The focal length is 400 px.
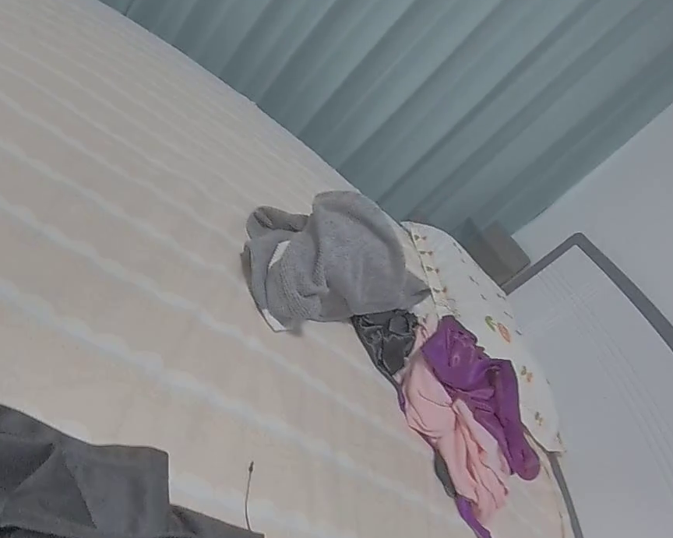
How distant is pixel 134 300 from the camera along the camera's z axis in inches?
11.22

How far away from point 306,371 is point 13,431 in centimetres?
28.4

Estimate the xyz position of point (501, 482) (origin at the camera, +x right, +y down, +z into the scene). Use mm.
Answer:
(234, 268, 490)

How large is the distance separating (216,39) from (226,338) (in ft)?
4.569

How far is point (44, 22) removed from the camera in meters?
0.590

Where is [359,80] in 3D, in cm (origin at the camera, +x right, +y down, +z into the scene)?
(10.1, -67.5, 146.6)

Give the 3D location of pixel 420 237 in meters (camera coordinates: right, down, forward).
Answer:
(0.260, -0.100, 1.305)

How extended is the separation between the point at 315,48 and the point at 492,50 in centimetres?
61.4

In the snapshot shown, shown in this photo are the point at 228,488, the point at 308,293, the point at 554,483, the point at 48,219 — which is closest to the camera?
the point at 228,488

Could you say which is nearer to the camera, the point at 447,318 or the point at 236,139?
the point at 447,318

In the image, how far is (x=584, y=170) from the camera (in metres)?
1.628

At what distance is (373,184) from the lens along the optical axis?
166.4 cm

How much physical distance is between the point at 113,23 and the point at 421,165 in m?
1.160

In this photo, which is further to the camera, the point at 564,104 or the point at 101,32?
the point at 564,104

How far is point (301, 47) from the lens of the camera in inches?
55.16

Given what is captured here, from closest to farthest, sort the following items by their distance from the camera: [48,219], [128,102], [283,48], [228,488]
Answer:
1. [228,488]
2. [48,219]
3. [128,102]
4. [283,48]

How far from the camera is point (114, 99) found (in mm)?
525

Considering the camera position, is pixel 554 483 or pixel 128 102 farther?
pixel 554 483

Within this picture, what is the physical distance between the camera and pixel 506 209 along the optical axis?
1.746 metres

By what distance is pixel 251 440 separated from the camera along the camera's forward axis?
276 millimetres

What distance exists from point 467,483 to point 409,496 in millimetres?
116

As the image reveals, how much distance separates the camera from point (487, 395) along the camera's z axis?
1.649 feet

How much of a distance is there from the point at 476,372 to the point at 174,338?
0.376 m
